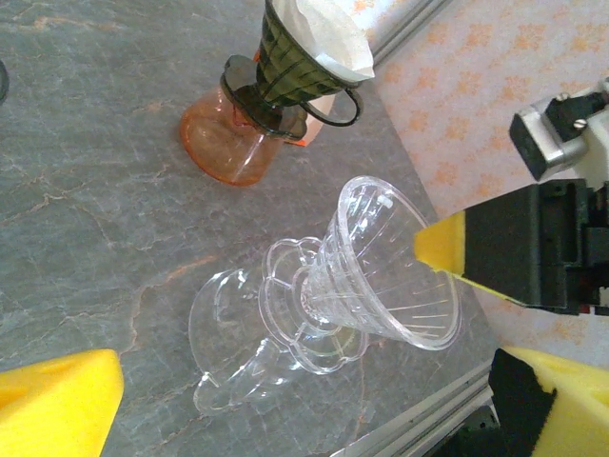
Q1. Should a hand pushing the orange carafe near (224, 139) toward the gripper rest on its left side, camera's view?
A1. yes

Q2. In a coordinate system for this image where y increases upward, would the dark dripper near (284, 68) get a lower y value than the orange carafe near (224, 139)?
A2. no

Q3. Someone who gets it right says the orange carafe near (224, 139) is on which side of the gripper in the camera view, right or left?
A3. left

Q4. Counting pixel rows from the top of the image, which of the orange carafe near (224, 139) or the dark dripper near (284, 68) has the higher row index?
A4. the orange carafe

